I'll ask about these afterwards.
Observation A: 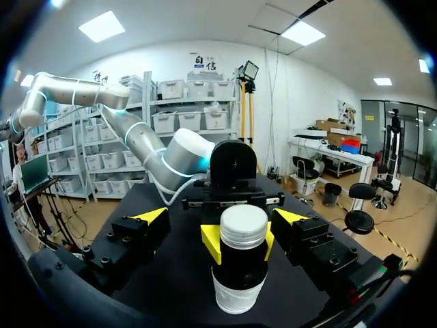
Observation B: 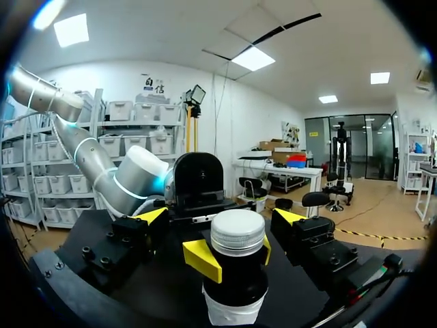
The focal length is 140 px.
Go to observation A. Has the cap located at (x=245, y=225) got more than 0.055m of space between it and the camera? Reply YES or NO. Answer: YES.
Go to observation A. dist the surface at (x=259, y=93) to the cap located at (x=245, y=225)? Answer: 2.51m.
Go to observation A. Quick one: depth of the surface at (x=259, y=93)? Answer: 2.21m.
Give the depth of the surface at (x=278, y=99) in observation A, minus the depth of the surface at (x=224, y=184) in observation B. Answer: -0.44m.
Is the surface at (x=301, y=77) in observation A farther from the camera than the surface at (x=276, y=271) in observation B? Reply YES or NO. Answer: YES.
